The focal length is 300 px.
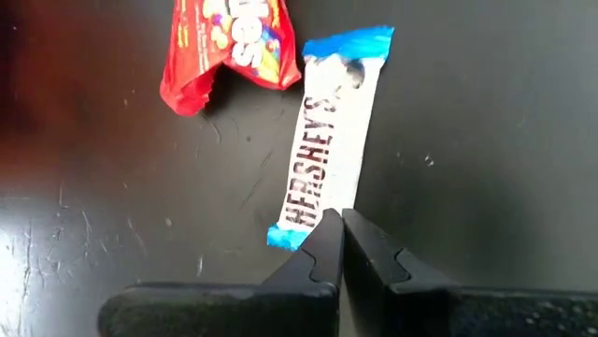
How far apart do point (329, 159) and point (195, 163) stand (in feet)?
0.203

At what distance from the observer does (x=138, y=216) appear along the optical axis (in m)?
0.146

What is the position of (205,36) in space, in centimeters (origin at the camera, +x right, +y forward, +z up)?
(-3.5, 10.9, 4.9)

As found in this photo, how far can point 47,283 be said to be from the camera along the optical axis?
0.159 metres

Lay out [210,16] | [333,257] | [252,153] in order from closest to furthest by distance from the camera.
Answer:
[333,257] < [210,16] < [252,153]

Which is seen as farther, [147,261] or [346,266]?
[147,261]

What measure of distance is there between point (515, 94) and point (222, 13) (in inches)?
4.35

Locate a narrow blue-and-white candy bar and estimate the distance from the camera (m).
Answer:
[327, 131], 0.123 m

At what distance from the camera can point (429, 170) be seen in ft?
0.389

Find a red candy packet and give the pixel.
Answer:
[229,42]

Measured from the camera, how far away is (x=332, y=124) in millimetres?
123

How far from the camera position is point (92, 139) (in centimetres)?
15.0

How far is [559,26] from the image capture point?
0.108 metres

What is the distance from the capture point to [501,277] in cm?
11.5

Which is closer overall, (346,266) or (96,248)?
(346,266)

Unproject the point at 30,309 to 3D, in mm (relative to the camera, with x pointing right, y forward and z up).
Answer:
(-147, 162, -74)

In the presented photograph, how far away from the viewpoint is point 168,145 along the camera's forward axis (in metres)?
0.141

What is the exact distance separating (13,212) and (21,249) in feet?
0.068

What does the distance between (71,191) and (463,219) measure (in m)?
0.185
